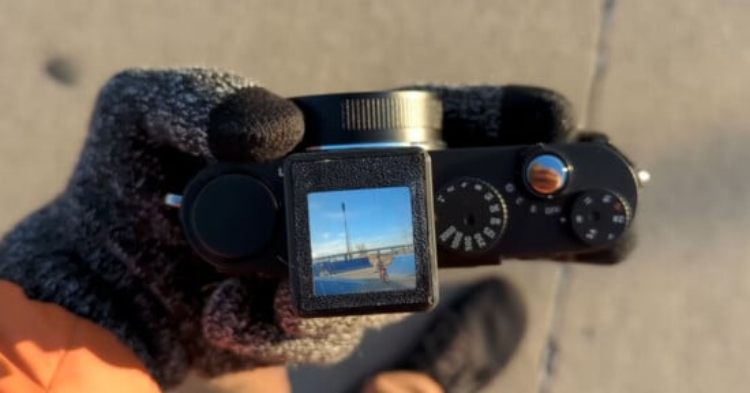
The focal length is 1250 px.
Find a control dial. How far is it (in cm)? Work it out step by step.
Position in the image: (469, 214)
Edge pixels: (467, 178), (471, 251)
Size in the image = √((471 − 467)² + (251 − 178)²) = 73 px
Physical size ≈ 2.0 cm
Depth = focal length × physical size / size in the image = 1250 × 2.0 / 73 = 34.2 cm
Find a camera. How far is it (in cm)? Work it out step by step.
Position in the image: (401, 205)
Edge pixels: (180, 217), (634, 188)
Size in the image = √((634 − 180)² + (217 − 188)²) = 455 px
Physical size ≈ 12.3 cm
Depth = focal length × physical size / size in the image = 1250 × 12.3 / 455 = 33.8 cm
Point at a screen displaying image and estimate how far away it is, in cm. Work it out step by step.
Position in the image: (362, 240)
Edge pixels: (357, 292), (366, 188)
Size in the image = √((366 − 357)² + (292 − 188)²) = 104 px
Physical size ≈ 2.6 cm
Depth = focal length × physical size / size in the image = 1250 × 2.6 / 104 = 31.2 cm
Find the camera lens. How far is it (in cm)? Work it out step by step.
Position in the image: (371, 120)
Edge pixels: (304, 120), (441, 119)
Size in the image = √((441 − 304)² + (120 − 119)²) = 137 px
Physical size ≈ 3.8 cm
Depth = focal length × physical size / size in the image = 1250 × 3.8 / 137 = 34.7 cm
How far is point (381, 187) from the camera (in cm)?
31.9
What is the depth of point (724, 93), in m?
0.505
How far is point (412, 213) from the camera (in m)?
0.319
